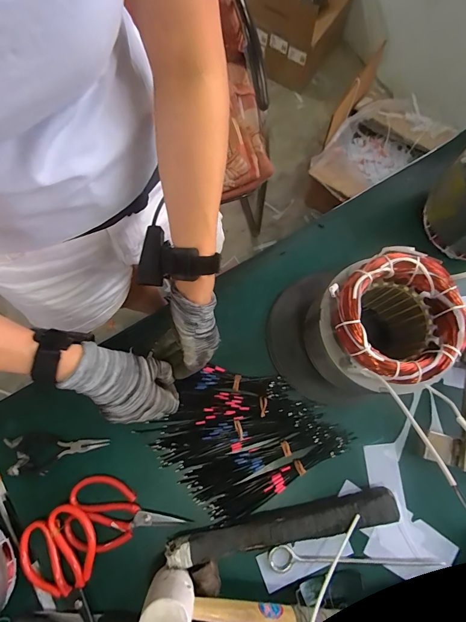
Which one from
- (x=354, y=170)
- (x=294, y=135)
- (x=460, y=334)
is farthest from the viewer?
(x=294, y=135)

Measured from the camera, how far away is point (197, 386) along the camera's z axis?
475 millimetres

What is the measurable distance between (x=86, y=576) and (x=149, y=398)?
0.242 metres

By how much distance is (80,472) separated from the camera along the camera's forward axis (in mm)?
451

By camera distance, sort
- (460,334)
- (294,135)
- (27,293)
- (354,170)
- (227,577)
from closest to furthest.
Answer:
(460,334), (227,577), (27,293), (354,170), (294,135)

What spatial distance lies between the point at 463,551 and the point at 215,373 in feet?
1.307

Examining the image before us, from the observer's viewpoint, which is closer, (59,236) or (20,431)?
(59,236)

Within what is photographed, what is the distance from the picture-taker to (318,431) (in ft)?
1.528

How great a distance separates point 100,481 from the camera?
0.450 m

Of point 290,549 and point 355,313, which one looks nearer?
point 355,313

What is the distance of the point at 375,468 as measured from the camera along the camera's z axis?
0.467m

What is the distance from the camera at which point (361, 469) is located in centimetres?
46.6

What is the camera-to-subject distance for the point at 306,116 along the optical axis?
1448 millimetres

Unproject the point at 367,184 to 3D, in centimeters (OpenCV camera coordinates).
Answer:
(41.2, -38.6, 103.0)

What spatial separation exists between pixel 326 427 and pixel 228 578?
0.743 ft

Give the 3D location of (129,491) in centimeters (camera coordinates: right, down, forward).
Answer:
(-13.7, 23.9, 44.6)

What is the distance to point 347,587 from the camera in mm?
424

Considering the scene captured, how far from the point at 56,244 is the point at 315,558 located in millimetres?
500

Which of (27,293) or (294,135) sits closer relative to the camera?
(27,293)

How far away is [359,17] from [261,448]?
5.528 feet

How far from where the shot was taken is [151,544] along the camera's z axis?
43.1 cm

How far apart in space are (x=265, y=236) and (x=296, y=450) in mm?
1035

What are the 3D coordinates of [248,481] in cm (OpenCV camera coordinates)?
(2.1, 22.8, 45.2)
